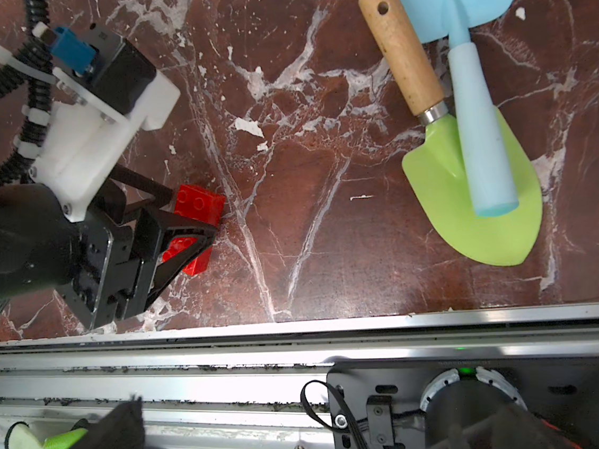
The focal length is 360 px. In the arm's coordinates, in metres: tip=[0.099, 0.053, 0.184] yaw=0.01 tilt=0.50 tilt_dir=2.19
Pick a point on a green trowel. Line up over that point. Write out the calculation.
Green trowel: at (494, 241)
Going straight down, the gripper lands at: (382, 273)
Offset right in the picture ≈ 0.072 m
Offset up in the picture ≈ 0.026 m
Picture right, in the arm's axes = (cos(yaw), sin(yaw)) = (cos(0.01), sin(0.01)) = (1.000, 0.010)
Picture up, in the arm's axes = (-sin(yaw), cos(yaw)) = (-0.010, 1.000)
Move = offset right × picture right + offset up × picture up = 0.072 × (1.000, 0.010) + 0.026 × (-0.010, 1.000) = (0.072, 0.027) m
Goal = tip + move = (0.099, 0.053) + (0.072, 0.027) = (0.171, 0.080) m
Distance to move = √(0.072² + 0.027²) = 0.077 m
Lined up before moving (within 0.02 m)? 0.077 ≥ 0.02, so no
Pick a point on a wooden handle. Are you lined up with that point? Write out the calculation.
Wooden handle: at (381, 5)
Going straight down, the gripper lands at: (382, 273)
Offset right in the picture ≈ 0.001 m
Offset up in the picture ≈ 0.164 m
Picture right, in the arm's axes = (cos(yaw), sin(yaw)) = (cos(0.01), sin(0.01)) = (1.000, 0.010)
Picture up, in the arm's axes = (-sin(yaw), cos(yaw)) = (-0.010, 1.000)
Move = offset right × picture right + offset up × picture up = 0.001 × (1.000, 0.010) + 0.164 × (-0.010, 1.000) = (-0.001, 0.164) m
Goal = tip + move = (0.099, 0.053) + (-0.001, 0.164) = (0.098, 0.217) m
Distance to move = √((-0.001)² + 0.164²) = 0.164 m
Lined up (within 0.02 m)? 0.164 ≥ 0.02, so no
